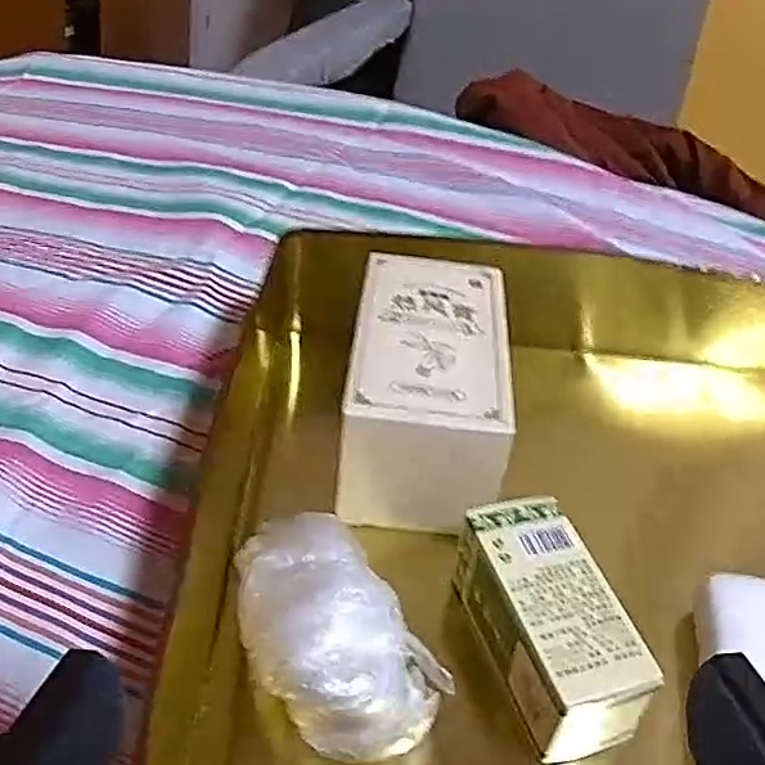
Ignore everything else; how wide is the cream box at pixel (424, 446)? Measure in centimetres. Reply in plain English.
The estimated width of the cream box at pixel (424, 446) is 5.1 centimetres.
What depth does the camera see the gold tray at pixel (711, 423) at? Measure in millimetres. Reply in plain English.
The gold tray at pixel (711, 423) appears at a camera distance of 326 millimetres.
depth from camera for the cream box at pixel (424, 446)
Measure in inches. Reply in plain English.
The cream box at pixel (424, 446) has a depth from the camera of 9.3 inches.
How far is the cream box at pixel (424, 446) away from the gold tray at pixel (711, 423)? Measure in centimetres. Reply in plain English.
Measured point to point, the cream box at pixel (424, 446) and the gold tray at pixel (711, 423) are 15.6 centimetres apart.
